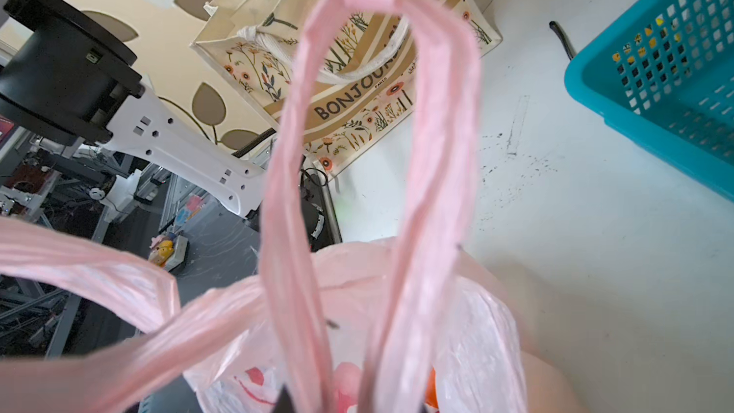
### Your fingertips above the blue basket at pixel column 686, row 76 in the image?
No.

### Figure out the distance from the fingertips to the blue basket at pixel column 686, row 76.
It's 41.4 cm.

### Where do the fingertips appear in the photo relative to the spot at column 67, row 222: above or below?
The fingertips appear below the spot at column 67, row 222 in the photo.

